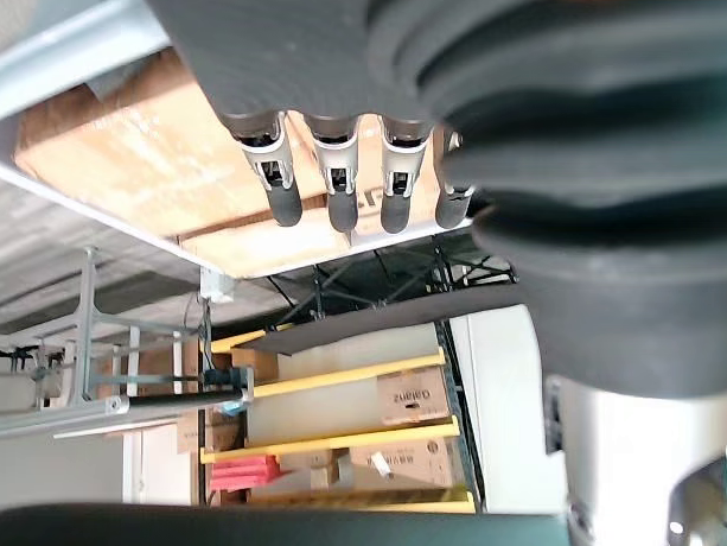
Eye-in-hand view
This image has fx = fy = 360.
In three-dimensional space, how far apart are point (12, 512) and point (585, 478)? Roughly is fine. Tell me briefly.
Roughly 22 cm in a straight line.
In three-dimensional space, how far apart are point (191, 538) and point (407, 169)? Roughly is fine. Tell me briefly.
Roughly 17 cm in a straight line.
In three-dimensional space, how far apart are point (490, 43) and point (125, 539)? Roughly is fine. Tell me briefly.
Roughly 19 cm in a straight line.
How far is point (407, 169) from me, looking through this camera? Roughly is fine. Answer in a sentence.
It's 16 cm away.
Tell me how far into the scene point (585, 478) sits, measured from the camera. Roughly is fine. Tell me briefly.
Close to 10 cm.
Tell me how far into the scene point (125, 539) sits, measured from the camera. Roughly is fine. Tell me briefly.
Somewhere near 14 cm.
Which is closest to the camera between point (573, 354) and point (12, 512)? Answer in a sentence.
It looks like point (573, 354) is nearer.
